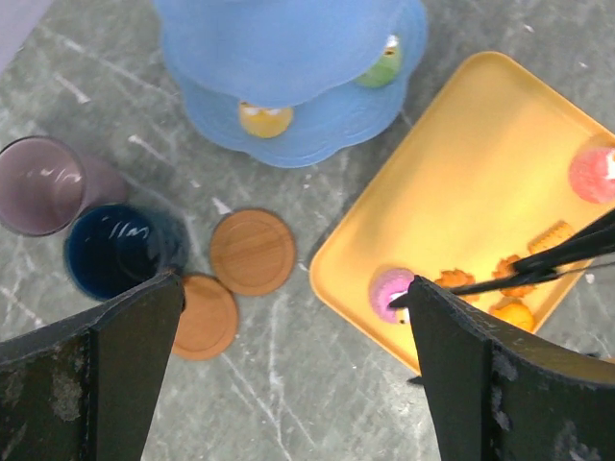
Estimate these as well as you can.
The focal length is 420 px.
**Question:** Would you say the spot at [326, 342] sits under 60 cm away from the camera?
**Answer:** Yes

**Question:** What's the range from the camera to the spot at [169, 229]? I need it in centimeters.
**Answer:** Close to 39.3 cm.

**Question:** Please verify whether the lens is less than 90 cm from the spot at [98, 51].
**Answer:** Yes

